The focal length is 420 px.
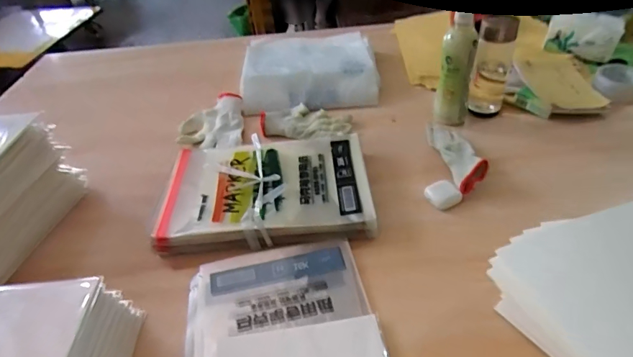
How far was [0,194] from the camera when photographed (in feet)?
1.93

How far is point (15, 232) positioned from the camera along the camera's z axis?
2.034ft

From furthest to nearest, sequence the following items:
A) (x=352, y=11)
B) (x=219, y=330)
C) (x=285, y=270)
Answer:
(x=352, y=11), (x=285, y=270), (x=219, y=330)

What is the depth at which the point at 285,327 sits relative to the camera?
0.52 m

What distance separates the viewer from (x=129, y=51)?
3.712ft

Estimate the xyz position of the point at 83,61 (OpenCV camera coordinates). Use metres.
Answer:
(-0.617, -0.310, 1.101)

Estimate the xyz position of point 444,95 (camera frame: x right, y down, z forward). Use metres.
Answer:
(0.242, -0.158, 0.788)

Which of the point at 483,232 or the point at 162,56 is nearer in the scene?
the point at 483,232

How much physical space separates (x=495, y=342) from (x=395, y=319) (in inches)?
4.53

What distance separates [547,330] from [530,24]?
0.84m

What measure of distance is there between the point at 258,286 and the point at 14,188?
0.39 m

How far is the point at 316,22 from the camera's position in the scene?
244.4cm

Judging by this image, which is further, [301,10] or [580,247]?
[301,10]

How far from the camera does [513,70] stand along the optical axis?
0.88 meters

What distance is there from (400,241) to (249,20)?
7.828ft

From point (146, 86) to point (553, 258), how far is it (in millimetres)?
1061

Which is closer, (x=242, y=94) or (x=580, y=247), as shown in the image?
(x=580, y=247)

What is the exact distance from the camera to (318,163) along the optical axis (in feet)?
2.32

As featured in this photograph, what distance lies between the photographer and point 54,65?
42.70 inches

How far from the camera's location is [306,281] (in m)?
0.56

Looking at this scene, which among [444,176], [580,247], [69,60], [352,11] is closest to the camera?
[580,247]

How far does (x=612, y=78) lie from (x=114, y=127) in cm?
120.3

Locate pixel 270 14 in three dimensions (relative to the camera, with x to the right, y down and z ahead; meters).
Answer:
(-0.291, -1.030, 2.602)
